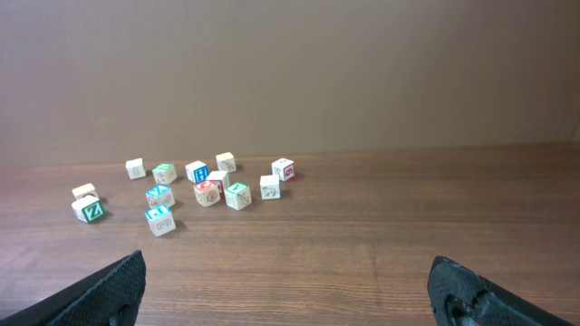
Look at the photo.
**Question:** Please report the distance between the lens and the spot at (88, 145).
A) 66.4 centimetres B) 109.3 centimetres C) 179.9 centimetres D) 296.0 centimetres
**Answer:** A

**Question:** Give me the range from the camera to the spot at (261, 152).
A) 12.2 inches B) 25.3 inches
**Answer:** B

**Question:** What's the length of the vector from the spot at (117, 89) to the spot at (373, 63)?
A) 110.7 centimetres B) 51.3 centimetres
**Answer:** B

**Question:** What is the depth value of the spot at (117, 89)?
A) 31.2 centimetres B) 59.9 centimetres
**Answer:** B

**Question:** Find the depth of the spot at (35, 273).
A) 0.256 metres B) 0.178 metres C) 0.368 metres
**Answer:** C

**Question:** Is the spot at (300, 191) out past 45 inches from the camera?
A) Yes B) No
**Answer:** B

